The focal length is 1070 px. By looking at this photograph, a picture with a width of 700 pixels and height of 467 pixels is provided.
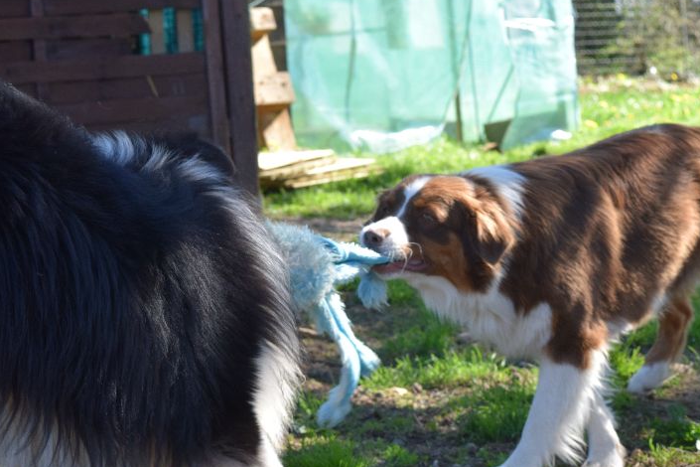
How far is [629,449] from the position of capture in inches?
163

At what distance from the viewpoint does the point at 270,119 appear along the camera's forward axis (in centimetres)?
1003

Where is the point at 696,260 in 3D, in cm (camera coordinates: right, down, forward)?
(142, 11, 436)

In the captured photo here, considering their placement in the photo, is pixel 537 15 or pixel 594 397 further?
pixel 537 15

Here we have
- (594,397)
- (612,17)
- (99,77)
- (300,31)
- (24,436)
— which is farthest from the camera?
(612,17)

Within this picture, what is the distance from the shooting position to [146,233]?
313 centimetres

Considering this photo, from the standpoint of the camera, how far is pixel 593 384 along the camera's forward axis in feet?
12.8

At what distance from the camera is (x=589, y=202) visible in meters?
4.05

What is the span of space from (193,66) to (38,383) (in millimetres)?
3237

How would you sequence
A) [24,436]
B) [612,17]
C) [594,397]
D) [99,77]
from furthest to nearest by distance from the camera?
[612,17], [99,77], [594,397], [24,436]

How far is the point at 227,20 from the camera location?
5.92 meters

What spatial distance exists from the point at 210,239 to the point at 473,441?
1.59m

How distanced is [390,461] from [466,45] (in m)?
7.89

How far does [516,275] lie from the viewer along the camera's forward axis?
383 centimetres

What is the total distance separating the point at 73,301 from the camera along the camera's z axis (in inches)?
118

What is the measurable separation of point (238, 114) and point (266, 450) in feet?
9.79

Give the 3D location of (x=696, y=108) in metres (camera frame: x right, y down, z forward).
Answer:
(4.11, -1.48, 12.69)

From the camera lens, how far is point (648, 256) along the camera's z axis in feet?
13.5

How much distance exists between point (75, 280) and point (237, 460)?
790 mm

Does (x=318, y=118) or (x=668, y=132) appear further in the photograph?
(x=318, y=118)

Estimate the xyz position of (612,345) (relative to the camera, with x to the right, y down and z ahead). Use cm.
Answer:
(108, 46, 439)

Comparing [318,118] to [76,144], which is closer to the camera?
[76,144]

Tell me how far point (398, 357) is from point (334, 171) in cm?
384
